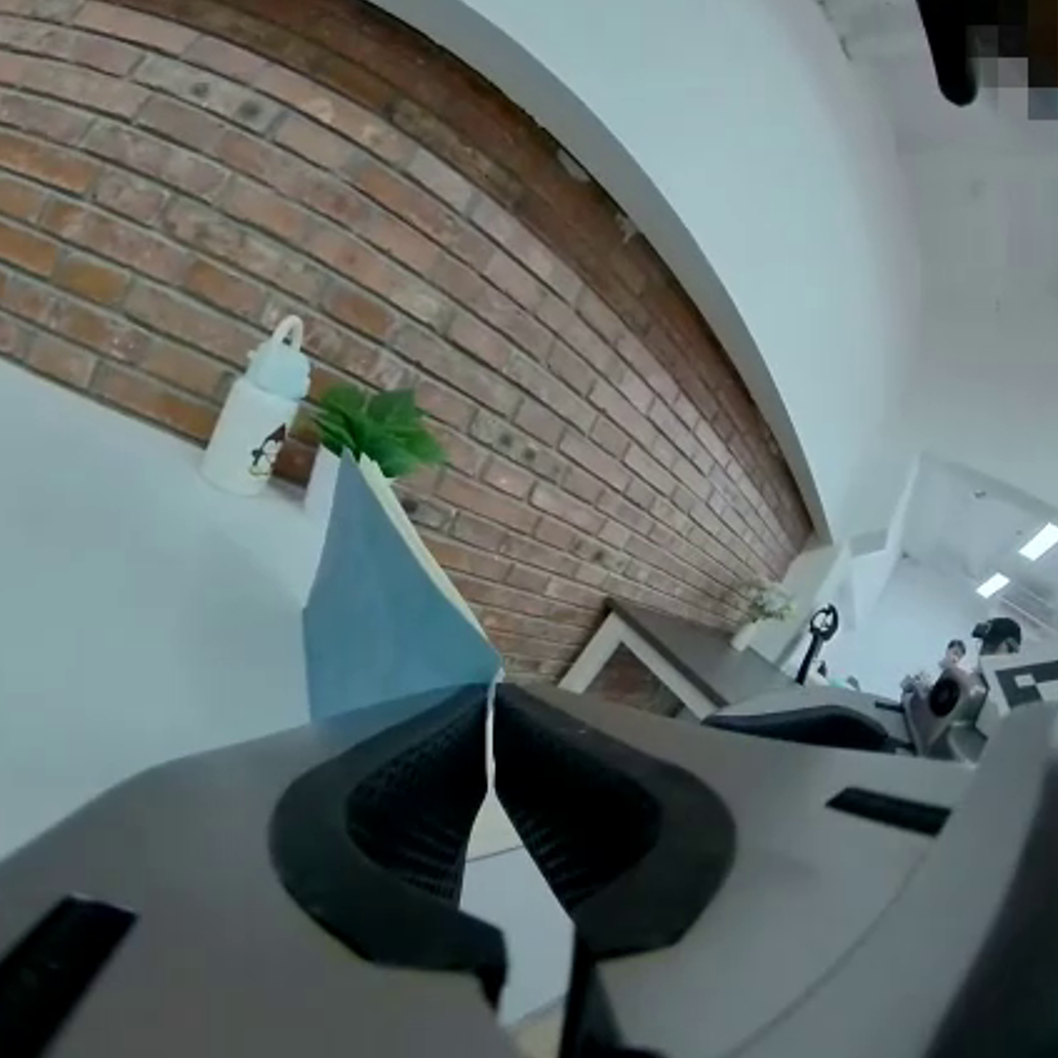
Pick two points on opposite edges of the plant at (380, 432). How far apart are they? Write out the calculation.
Actual size ~ 15.0 cm
Opposite edges: (313, 426), (433, 437)
Size in pixels = sqrt((433 - 313)**2 + (437 - 426)**2) = 121 px
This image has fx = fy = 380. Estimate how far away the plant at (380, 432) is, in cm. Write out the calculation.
Distance = focal length * actual size / size in pixels = 380 * 15.0 / 121 = 47.1 cm
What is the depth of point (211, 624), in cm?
23.5
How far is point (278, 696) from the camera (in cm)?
21.8
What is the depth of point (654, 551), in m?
1.032
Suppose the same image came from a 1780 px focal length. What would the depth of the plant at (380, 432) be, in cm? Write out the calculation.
Distance = focal length * actual size / size in pixels = 1780 * 15.0 / 121 = 220.7 cm
